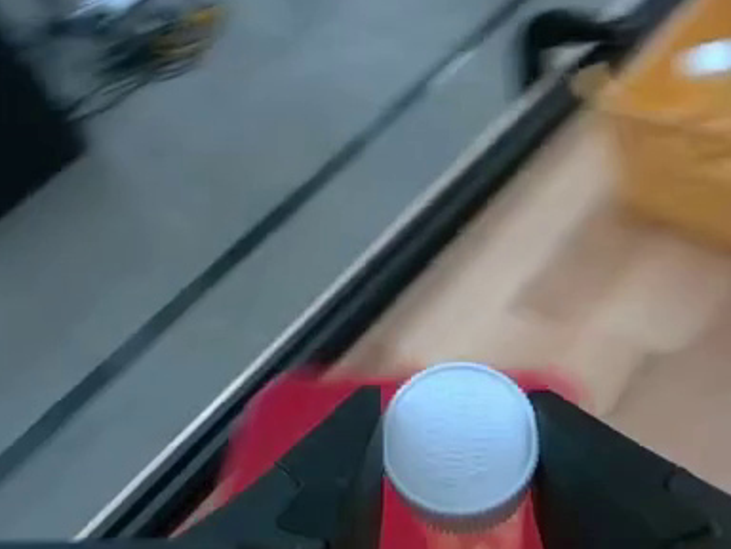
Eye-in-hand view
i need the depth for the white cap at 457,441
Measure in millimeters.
93 mm or so.

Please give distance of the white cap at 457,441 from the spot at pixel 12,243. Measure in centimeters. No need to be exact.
Roughly 228 cm.

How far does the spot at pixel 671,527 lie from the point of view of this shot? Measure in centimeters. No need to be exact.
6 cm from the camera.

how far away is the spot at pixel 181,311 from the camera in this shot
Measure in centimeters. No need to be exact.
Depth: 161 cm.

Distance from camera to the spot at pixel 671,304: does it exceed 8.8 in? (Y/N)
Y

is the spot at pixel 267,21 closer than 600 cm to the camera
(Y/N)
Y

